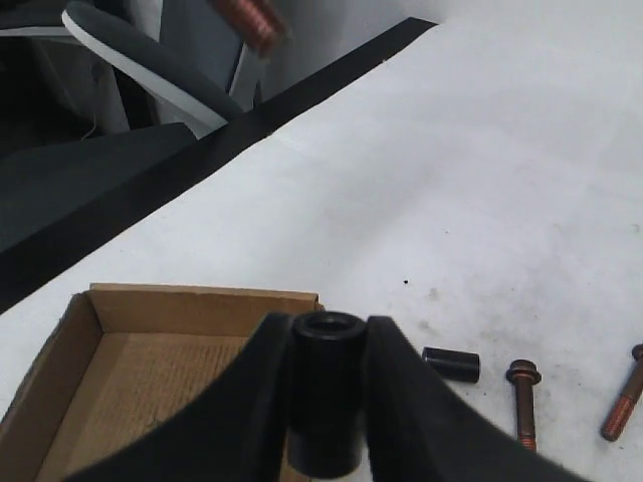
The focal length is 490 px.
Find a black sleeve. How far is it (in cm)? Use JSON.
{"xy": [327, 403], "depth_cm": 10.6}
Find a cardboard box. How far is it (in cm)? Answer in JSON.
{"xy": [152, 312], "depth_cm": 31.7}
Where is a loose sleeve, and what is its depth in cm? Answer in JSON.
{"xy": [451, 363], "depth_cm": 30.1}
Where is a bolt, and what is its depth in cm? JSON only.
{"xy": [522, 397], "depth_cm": 28.6}
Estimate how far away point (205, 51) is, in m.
0.702
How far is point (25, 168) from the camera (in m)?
0.925
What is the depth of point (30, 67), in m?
1.588
